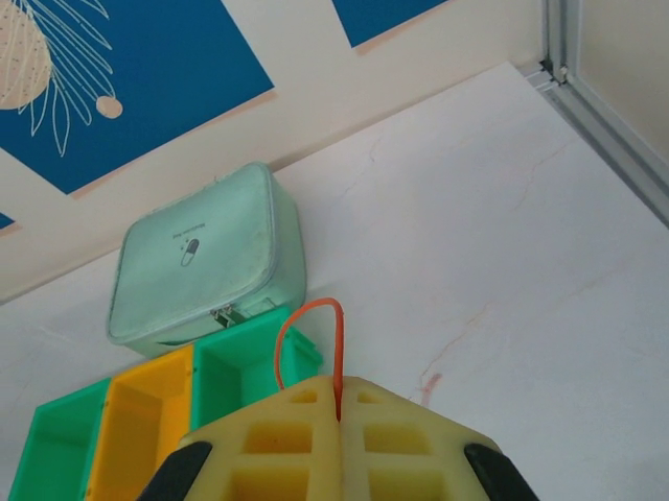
Prompt: The point at 123,337 — depth?
Options: 71.5 centimetres | 49.6 centimetres | 103.2 centimetres | 34.3 centimetres
Response: 49.6 centimetres

Prompt: Need depth of the point at 61,97 from the camera.
Options: 219.9 centimetres | 57.6 centimetres | 112.5 centimetres | 429.7 centimetres
Response: 57.6 centimetres

Prompt: Looking at this photo, is the point at 384,296 or the point at 526,442 farther from where the picture was taken?
Options: the point at 526,442 | the point at 384,296
Response: the point at 384,296

Prompt: Give the 3D distance separating the point at 384,296 and the point at 349,242.
Options: 15.5 centimetres | 6.5 centimetres | 4.2 centimetres | 10.1 centimetres
Response: 10.1 centimetres

Prompt: What's the camera's distance to the point at 140,449?
Options: 23.0 centimetres | 46.7 centimetres | 11.4 centimetres
Response: 46.7 centimetres

Prompt: The point at 373,78: less than 100 centimetres from camera?
Options: Yes | No
Response: Yes

Prompt: Does the gap between the lens and the point at 349,242 exceed 80 centimetres?
Options: Yes | No
Response: No

Prompt: Measure the straight-line distance from the point at 123,337 to the point at 61,97.
Options: 35.7 centimetres | 21.1 centimetres | 12.5 centimetres
Response: 35.7 centimetres

